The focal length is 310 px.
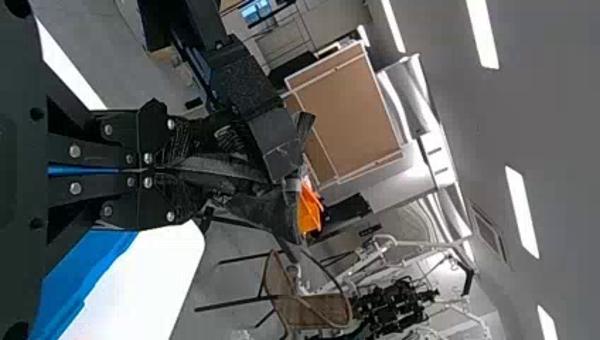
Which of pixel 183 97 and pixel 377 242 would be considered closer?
pixel 183 97

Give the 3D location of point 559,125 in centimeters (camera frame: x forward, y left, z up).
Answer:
(251.8, -211.3, 35.9)

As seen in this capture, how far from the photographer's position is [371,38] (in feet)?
18.663

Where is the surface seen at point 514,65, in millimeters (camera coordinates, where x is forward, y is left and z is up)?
(2726, -1882, 922)

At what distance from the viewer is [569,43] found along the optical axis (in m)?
2.133

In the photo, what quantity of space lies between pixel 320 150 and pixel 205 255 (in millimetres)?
2082

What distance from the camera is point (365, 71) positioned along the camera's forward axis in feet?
11.500

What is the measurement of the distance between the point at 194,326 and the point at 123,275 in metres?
1.472

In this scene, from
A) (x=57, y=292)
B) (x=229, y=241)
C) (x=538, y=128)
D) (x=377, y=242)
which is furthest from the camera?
(x=377, y=242)

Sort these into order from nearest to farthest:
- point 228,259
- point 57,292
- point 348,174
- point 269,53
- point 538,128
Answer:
point 57,292 < point 228,259 < point 538,128 < point 348,174 < point 269,53

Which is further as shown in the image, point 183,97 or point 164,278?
point 183,97

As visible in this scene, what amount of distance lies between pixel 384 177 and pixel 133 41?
432.0 centimetres

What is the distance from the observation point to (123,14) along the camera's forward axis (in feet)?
8.582

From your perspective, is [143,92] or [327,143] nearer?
[143,92]

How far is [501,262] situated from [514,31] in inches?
143.64

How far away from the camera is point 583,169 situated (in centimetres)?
247.3

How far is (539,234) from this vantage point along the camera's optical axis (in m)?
3.436

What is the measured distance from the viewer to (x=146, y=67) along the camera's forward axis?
2.619 metres

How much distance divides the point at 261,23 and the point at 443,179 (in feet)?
13.115

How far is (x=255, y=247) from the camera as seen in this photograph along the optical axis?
9.639 feet

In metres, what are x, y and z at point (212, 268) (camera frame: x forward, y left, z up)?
(2.150, 0.640, -0.700)

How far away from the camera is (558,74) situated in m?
2.323

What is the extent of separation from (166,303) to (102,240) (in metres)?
0.187
